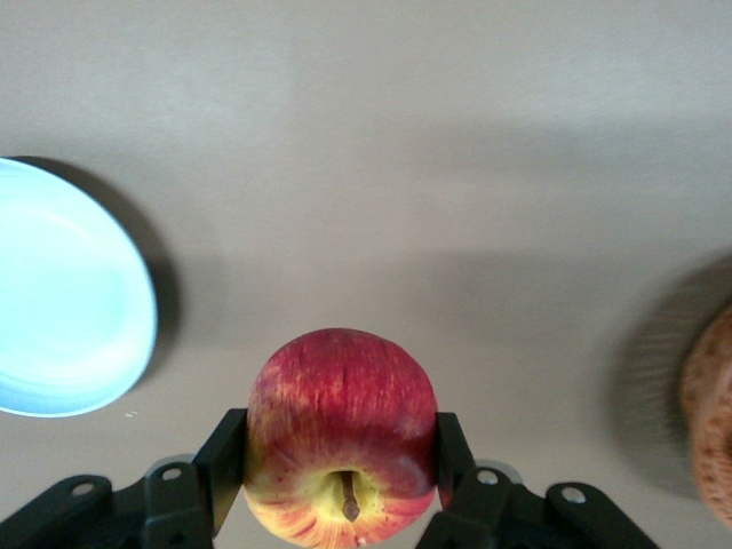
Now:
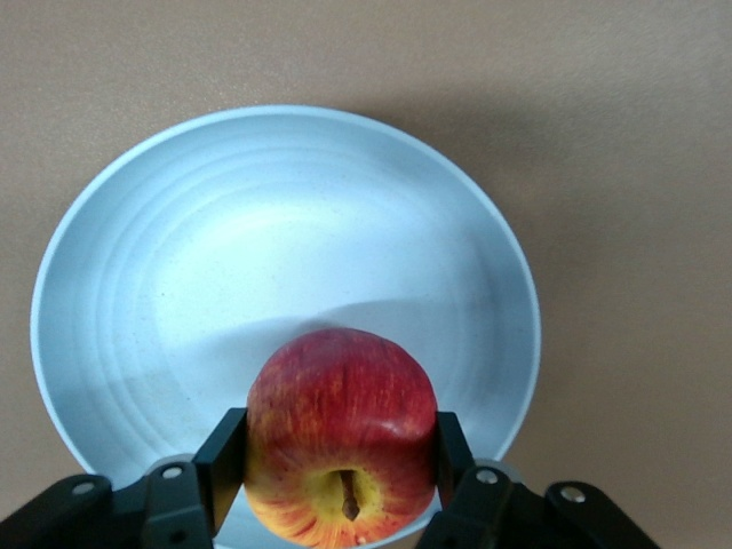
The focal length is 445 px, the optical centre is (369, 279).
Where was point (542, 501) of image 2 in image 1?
on the gripper
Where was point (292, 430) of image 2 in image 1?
moved
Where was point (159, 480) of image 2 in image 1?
on the gripper
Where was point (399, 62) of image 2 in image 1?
[88, 136]
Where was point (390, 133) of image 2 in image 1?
[56, 178]
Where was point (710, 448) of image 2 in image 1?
hidden
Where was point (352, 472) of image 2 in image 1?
moved
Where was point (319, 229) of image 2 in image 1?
[42, 222]
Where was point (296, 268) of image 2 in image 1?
[31, 241]
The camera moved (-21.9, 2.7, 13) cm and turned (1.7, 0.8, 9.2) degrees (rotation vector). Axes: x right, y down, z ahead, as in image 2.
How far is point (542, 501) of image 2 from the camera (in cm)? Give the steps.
Match in image 1: it moves with the camera, so can't triangulate
Depth by eye ≈ 11.0 cm
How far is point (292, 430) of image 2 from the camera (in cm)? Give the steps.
Match in image 1: it moved, so can't triangulate
Depth by eye ≈ 12.8 cm
